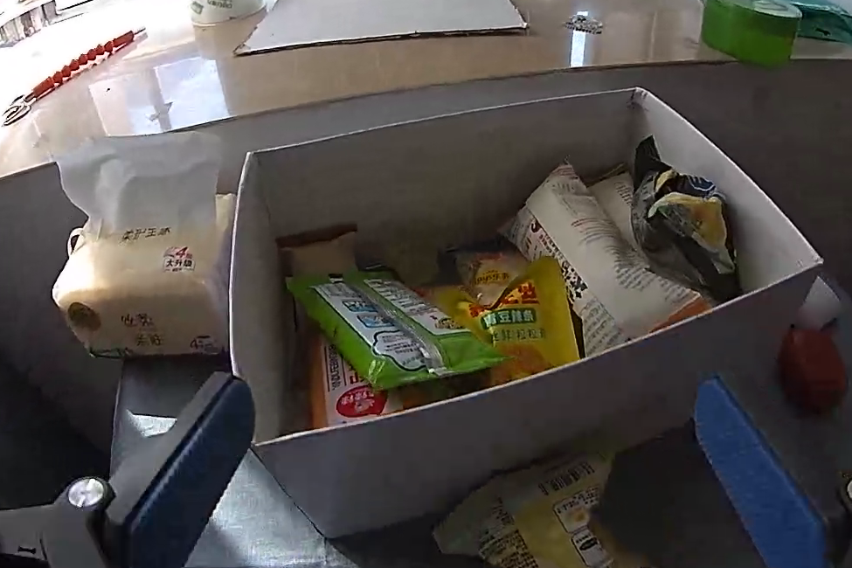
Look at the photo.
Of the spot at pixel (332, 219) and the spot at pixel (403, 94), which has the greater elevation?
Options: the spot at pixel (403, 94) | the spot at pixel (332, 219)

the spot at pixel (403, 94)

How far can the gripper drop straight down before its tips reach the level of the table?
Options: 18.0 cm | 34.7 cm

18.0 cm

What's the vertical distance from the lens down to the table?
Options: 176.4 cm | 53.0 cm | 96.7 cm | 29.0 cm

29.0 cm

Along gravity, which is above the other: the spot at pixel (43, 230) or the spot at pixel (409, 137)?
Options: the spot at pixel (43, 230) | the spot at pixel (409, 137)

the spot at pixel (409, 137)

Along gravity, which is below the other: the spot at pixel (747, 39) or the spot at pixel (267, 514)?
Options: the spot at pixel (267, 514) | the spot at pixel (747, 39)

the spot at pixel (267, 514)

